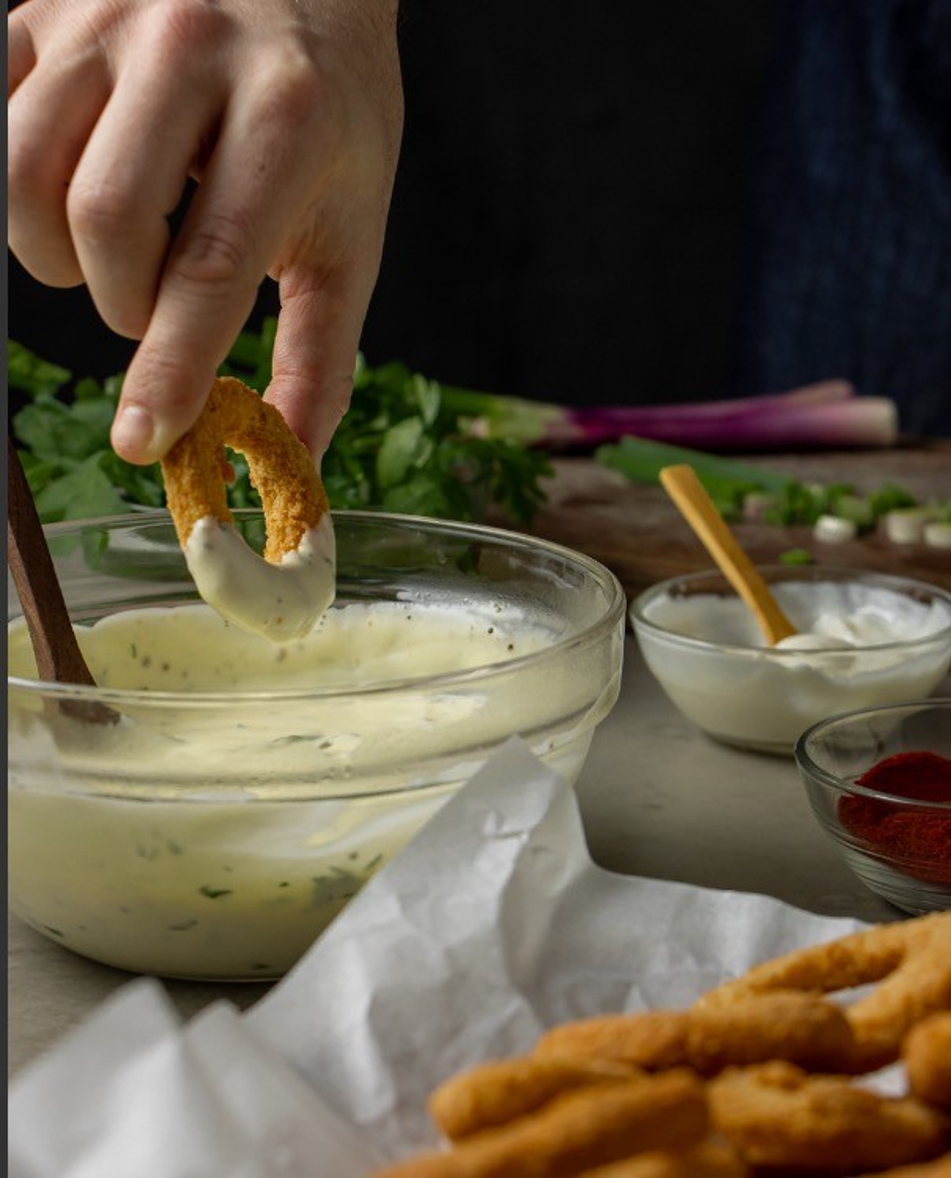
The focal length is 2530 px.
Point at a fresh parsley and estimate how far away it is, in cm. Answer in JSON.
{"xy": [358, 460], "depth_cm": 81.0}
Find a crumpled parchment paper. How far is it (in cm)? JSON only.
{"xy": [392, 999], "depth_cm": 49.1}
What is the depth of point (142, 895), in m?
0.54
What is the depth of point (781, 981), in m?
0.49
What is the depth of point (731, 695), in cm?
69.7
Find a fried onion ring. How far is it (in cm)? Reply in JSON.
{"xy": [715, 1035], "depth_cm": 46.5}
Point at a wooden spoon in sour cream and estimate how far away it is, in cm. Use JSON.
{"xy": [725, 550], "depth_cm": 75.7}
